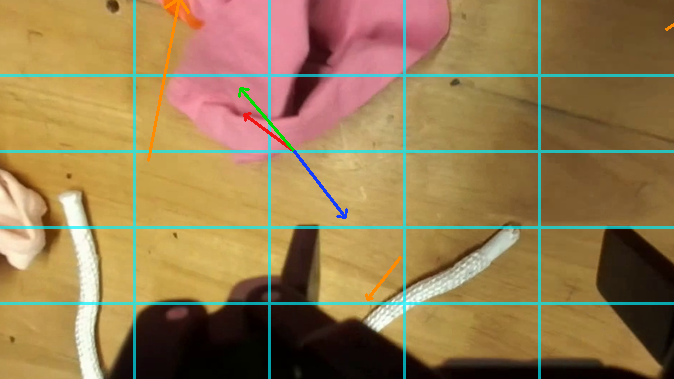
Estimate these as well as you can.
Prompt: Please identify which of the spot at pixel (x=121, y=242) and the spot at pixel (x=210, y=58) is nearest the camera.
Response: The spot at pixel (x=210, y=58).

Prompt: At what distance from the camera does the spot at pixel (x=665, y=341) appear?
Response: Around 5.0 inches.

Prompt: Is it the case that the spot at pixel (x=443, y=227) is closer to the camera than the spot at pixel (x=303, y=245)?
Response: No.

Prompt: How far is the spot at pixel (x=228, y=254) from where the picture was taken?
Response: Around 15.8 inches.

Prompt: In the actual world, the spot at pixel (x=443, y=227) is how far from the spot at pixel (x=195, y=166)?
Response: Around 7.2 inches.

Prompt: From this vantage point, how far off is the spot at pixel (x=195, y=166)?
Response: Around 15.2 inches.

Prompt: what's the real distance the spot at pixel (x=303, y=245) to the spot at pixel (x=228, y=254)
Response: Around 10.7 inches.

